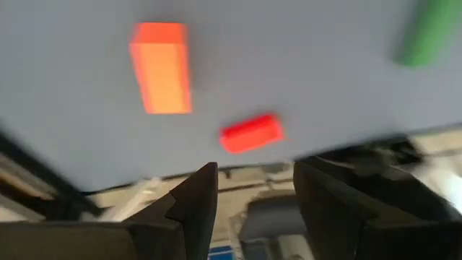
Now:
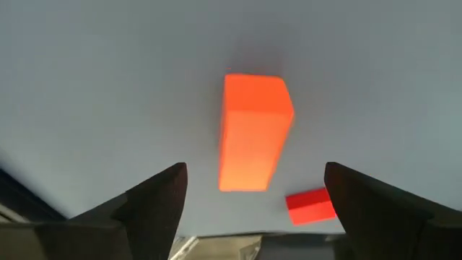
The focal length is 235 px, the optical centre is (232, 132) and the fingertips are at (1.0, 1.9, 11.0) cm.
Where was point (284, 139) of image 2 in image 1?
[184, 63]
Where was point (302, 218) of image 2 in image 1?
[240, 146]
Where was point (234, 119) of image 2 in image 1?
[140, 49]
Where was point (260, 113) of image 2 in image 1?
[158, 43]
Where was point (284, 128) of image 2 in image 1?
[182, 54]
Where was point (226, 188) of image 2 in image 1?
[153, 112]
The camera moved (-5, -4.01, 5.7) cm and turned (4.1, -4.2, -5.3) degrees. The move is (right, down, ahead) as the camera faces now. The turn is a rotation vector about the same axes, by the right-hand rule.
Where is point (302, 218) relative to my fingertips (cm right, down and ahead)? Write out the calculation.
Same point in image 1: (240, 146)
Lens distortion: small
Corrected for the turn = (240, 146) rotated by (-4.1, 4.2, 5.3) degrees = (255, 165)
Disparity in y = 165 - 218 = -53 px
Pixels from centre = 165 - 132 = 33 px
Depth = (focal length * move down - pixels from centre * move ahead) / disparity = (235 * (-4.01) - 33 * 5.7) / (-53) = (-942.35 - 188.1) / (-53) = -1130.45 / (-53) = 21.3 cm
Right of the camera = (x - centre x) * depth / focal length = (302 - 232) * 21.3 / 235 = 6.3 cm
Down from the camera = (y - centre y) * depth / focal length = (218 - 132) * 21.3 / 235 = 7.8 cm
From the fingertips = (right, down, depth) - fingertips = (6.3, 7.8, 21.3) - (1.0, 1.9, 11.0) = (5.3, 5.9, 10.3) cm
Would the fingertips close on that exact spot? no
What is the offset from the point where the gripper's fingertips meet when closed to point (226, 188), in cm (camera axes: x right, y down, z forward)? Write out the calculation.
Same point in image 1: (153, 112)
Lens distortion: small
Corrected for the turn = (153, 112) rotated by (-4.1, 4.2, 5.3) degrees = (173, 123)
Disparity in y = 123 - 188 = -65 px
Pixels from centre = 123 - 132 = -9 px
Depth = (focal length * move down - pixels from centre * move ahead) / disparity = (235 * (-4.01) - (-9) * 5.7) / (-65) = (-942.35 - (-51.3)) / (-65) = -891.05 / (-65) = 13.7 cm
Right of the camera = (x - centre x) * depth / focal length = (226 - 232) * 13.7 / 235 = -0.3 cm
Down from the camera = (y - centre y) * depth / focal length = (188 - 132) * 13.7 / 235 = 3.3 cm
From the fingertips = (right, down, depth) - fingertips = (-0.3, 3.3, 13.7) - (1.0, 1.9, 11.0) = (-1.3, 1.4, 2.7) cm
Would the fingertips close on that exact spot? no
